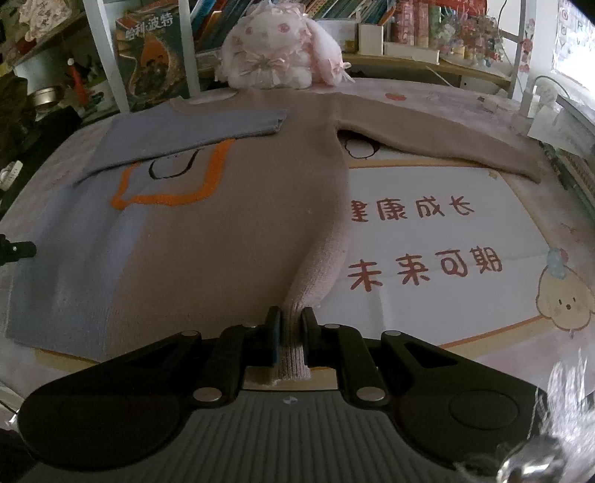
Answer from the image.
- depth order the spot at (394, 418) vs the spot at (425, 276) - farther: spot at (425, 276)
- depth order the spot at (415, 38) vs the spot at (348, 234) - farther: spot at (415, 38)
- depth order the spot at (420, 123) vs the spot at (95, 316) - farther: spot at (420, 123)
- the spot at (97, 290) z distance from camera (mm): 174
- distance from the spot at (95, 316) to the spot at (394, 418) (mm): 197
